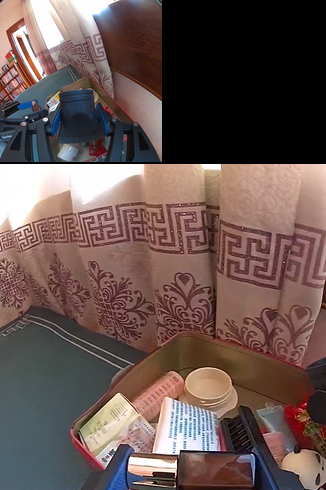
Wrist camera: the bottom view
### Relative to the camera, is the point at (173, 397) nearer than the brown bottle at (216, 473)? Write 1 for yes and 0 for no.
0

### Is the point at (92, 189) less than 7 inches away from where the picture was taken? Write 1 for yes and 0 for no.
0

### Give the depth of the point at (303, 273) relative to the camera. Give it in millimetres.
169 millimetres

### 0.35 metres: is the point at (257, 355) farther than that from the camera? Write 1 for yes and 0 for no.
0

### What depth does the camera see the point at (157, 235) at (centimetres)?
22.3 centimetres

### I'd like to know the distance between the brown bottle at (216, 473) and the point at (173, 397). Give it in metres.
0.161 metres

